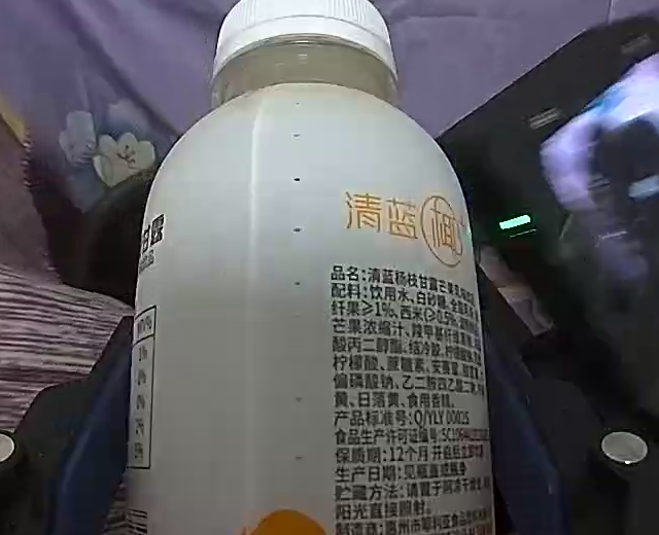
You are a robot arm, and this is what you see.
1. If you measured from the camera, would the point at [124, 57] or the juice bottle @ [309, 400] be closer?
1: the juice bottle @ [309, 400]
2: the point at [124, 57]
1
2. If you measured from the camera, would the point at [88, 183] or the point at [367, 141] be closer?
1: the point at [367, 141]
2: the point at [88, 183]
1
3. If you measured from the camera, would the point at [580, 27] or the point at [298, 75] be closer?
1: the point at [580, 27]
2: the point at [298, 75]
2
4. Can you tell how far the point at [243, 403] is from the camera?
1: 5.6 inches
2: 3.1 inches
2
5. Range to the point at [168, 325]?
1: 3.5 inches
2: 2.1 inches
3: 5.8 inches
1
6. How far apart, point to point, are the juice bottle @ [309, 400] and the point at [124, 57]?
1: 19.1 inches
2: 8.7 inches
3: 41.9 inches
1
